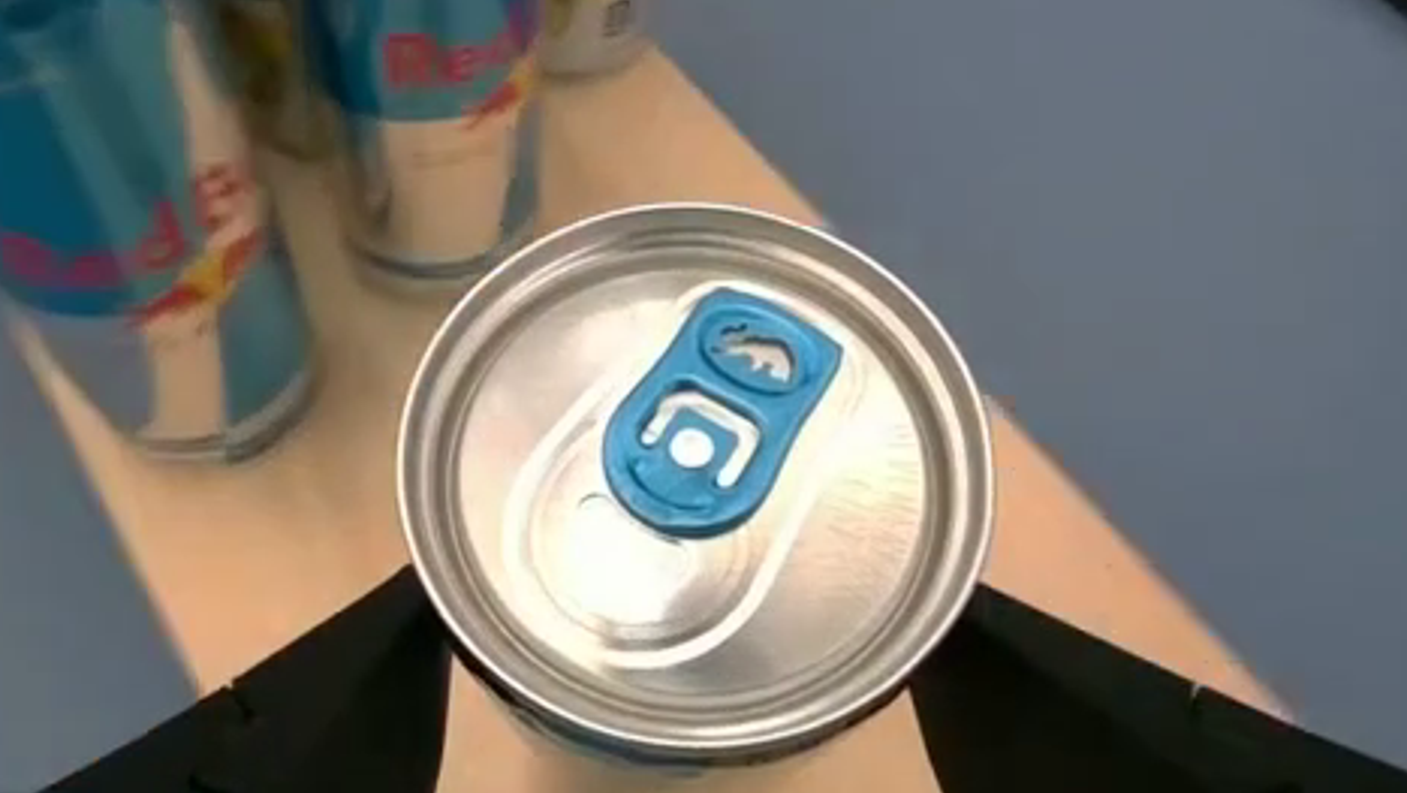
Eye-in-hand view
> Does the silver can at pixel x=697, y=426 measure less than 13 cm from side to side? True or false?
True.
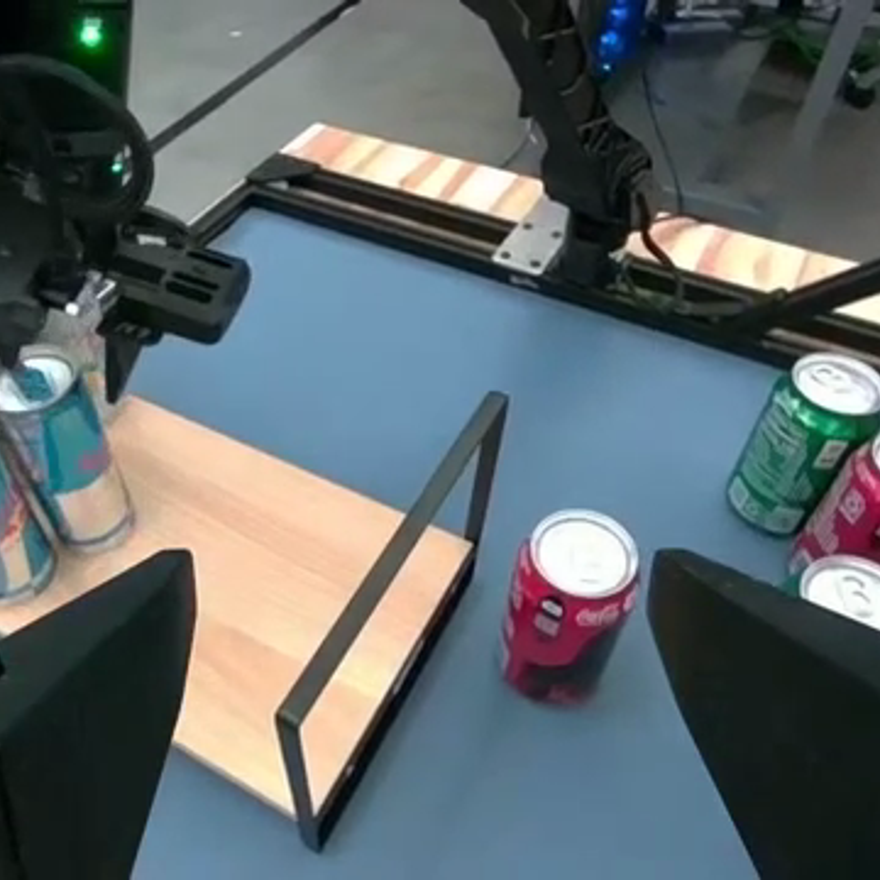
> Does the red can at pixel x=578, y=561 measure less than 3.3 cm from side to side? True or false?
False.
